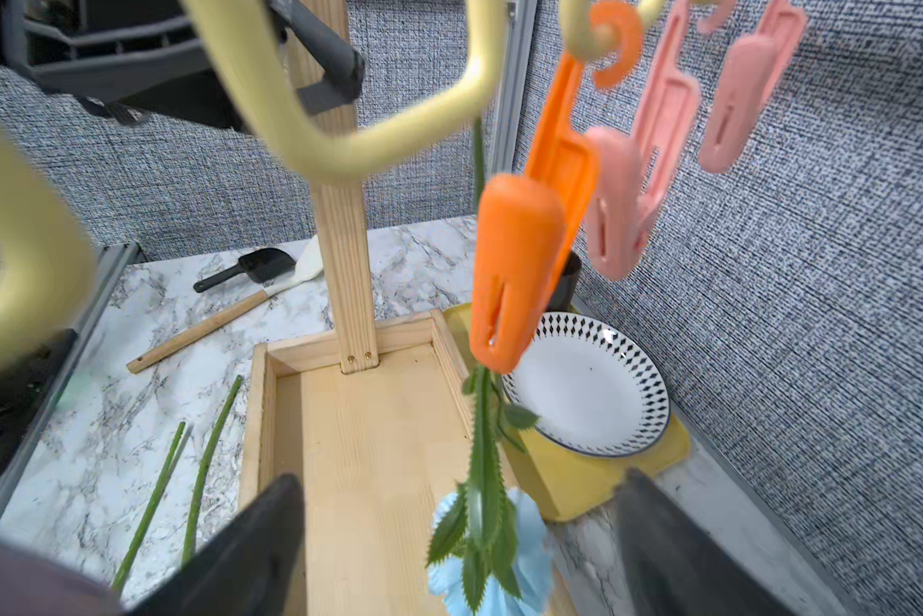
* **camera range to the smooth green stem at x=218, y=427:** 40.7 cm
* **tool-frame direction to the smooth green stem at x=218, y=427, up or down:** down
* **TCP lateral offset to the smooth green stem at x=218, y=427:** 27.7 cm left
